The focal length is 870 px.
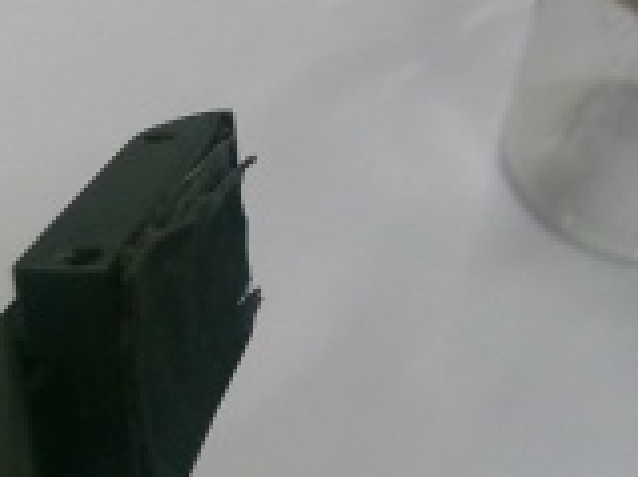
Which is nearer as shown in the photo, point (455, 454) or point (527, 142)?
point (455, 454)

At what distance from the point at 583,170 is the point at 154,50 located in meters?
0.14

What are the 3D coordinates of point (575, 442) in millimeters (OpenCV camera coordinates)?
(60, 48, 198)

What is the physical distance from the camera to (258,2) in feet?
0.96

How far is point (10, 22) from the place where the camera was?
28.0 centimetres

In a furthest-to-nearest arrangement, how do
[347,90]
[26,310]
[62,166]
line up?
[347,90] > [62,166] > [26,310]

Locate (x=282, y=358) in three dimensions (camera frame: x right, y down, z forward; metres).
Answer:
(-0.008, 0.028, 0.211)

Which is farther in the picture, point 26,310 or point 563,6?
point 563,6

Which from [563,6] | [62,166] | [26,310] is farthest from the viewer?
[62,166]

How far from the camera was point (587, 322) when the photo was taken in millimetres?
218

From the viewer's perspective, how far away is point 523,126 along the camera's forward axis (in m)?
0.23

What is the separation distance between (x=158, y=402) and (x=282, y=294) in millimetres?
139

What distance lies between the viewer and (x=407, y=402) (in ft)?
0.67

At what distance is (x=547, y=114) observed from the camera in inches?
8.51

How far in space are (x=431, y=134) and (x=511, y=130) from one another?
1.07 inches

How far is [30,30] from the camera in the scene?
0.28m

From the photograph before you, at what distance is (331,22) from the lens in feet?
0.94

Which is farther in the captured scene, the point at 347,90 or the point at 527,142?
the point at 347,90

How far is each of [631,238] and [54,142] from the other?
159 mm

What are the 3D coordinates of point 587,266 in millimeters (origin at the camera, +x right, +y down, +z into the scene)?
(73, 8, 229)

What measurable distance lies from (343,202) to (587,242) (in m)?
0.07

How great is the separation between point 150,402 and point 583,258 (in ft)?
0.57

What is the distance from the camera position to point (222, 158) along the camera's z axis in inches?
3.87
